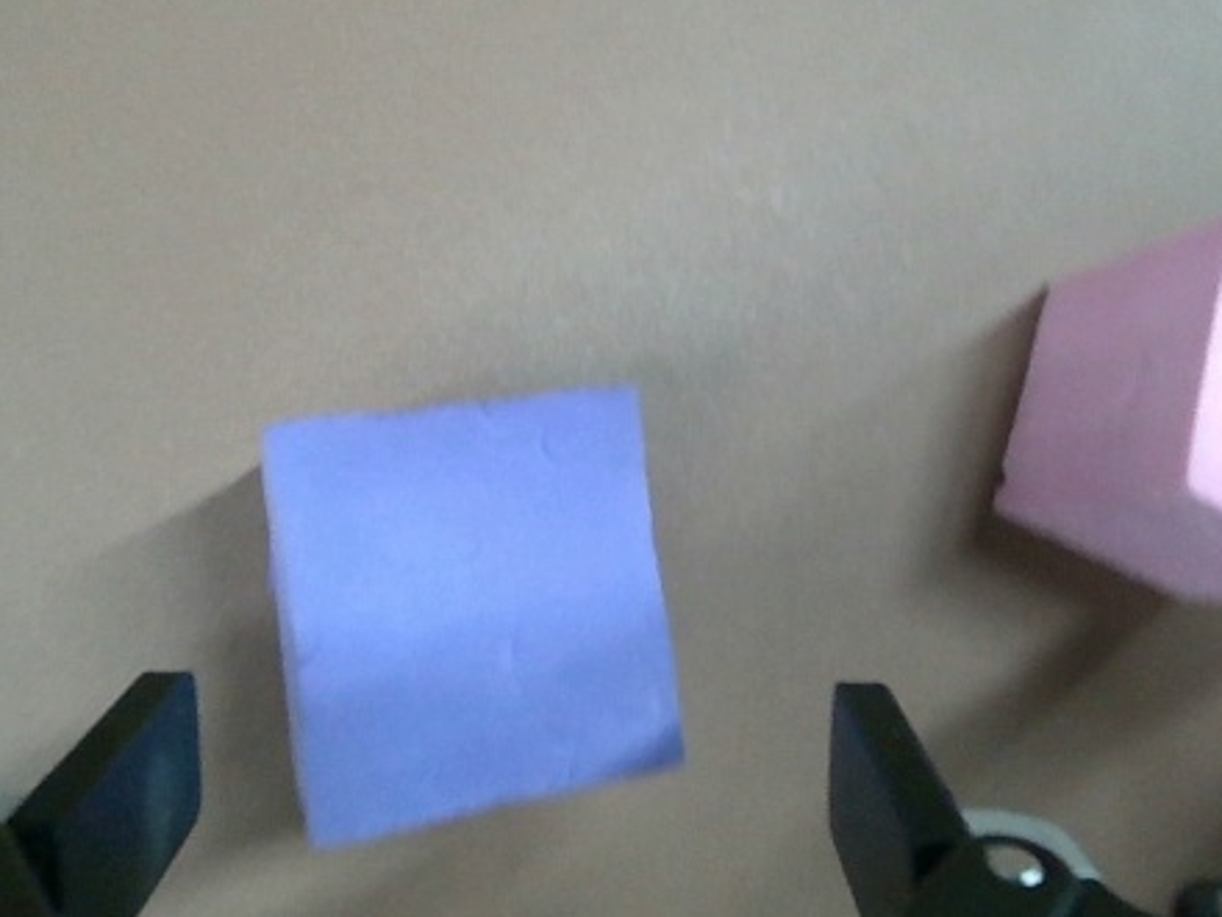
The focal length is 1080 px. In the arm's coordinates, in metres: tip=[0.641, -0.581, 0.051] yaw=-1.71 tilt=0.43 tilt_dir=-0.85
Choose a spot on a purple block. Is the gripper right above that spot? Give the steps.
Purple block: pixel (467, 582)
Where the gripper would land: (515, 736)
Offset right in the image ≈ -0.008 m
Offset up in the image ≈ 0.023 m
Image right, in the arm's axes = (cos(yaw), sin(yaw)) = (cos(-1.71), sin(-1.71)) = (-0.139, -0.990)
Image up, in the arm's axes = (-sin(yaw), cos(yaw)) = (0.990, -0.139)
Move = offset right × image right + offset up × image up = -0.008 × (-0.139, -0.990) + 0.023 × (0.990, -0.139) = (0.024, 0.005) m
Goal = tip + move = (0.641, -0.581) + (0.024, 0.005) = (0.665, -0.576) m
Length of the move = √(0.024² + 0.005²) = 0.025 m
Lined up (within 0.02 m)? 0.025 ≥ 0.02, so no
